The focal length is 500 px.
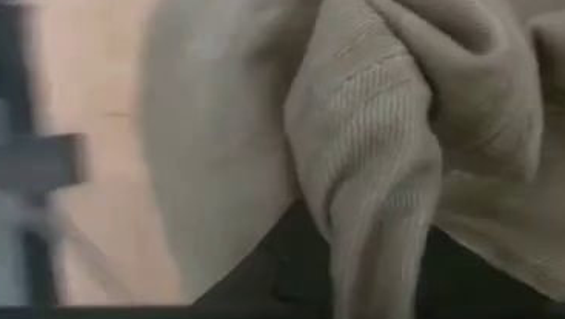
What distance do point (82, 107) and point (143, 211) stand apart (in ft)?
0.193

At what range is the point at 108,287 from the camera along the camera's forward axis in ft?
0.798

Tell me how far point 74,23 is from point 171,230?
0.110m

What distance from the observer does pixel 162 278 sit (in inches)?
9.45

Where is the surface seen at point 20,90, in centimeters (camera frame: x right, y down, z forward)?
(-12.8, -3.4, 24.6)

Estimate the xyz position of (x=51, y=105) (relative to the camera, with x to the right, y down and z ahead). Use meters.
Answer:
(-0.112, -0.027, 0.245)

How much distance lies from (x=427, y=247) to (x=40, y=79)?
22.7cm

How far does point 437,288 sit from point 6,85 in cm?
24.6

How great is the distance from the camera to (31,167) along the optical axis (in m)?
0.245

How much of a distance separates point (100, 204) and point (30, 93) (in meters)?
0.065

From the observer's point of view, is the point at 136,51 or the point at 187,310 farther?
the point at 136,51

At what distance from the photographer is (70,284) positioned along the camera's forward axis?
0.805 feet

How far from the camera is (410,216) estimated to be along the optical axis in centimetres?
8.2

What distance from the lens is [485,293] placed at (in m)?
0.061

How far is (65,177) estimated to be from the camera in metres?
0.243

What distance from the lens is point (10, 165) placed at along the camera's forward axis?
0.247 m

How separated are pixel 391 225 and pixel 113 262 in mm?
192

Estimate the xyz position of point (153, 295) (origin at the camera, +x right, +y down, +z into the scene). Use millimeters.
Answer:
(-60, 62, 240)

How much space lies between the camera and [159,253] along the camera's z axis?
240 mm

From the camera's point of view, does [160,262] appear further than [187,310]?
Yes
